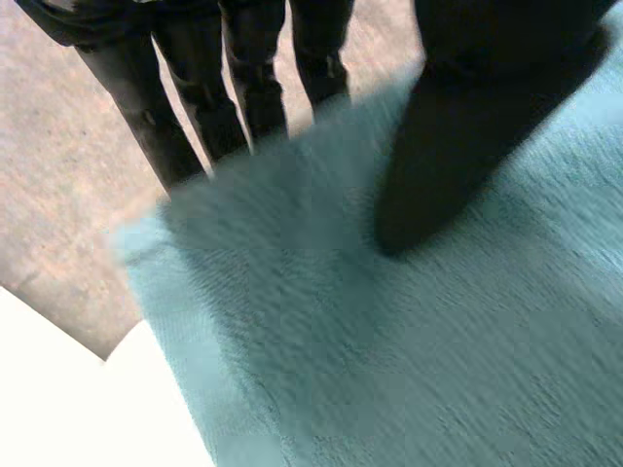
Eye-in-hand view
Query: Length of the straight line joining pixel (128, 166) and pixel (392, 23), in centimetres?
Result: 42.3 cm
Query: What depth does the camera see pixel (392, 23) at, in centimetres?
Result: 55.5 cm
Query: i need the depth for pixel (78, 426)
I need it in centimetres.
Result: 37.6 cm
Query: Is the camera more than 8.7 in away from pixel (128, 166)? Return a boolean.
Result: true
